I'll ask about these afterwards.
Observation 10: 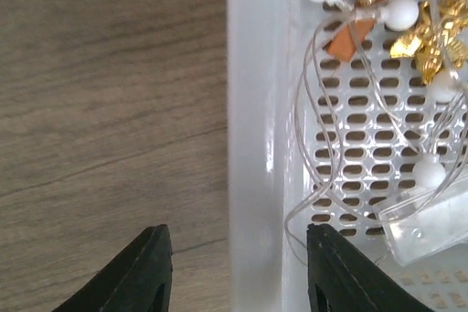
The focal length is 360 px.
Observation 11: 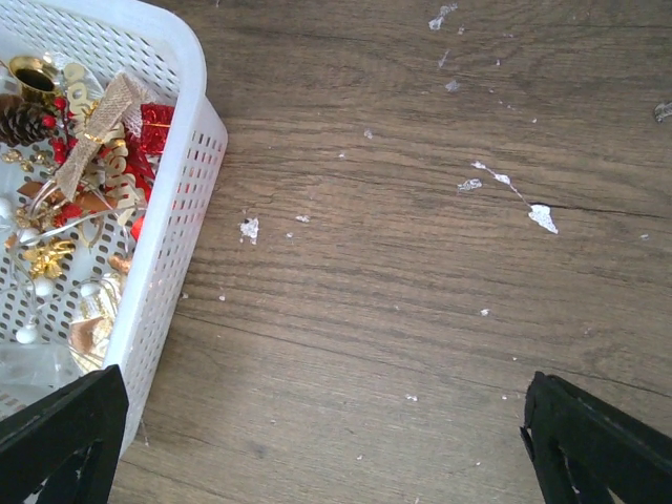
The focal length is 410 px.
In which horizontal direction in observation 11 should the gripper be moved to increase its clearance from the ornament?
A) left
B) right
B)
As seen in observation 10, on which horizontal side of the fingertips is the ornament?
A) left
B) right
B)
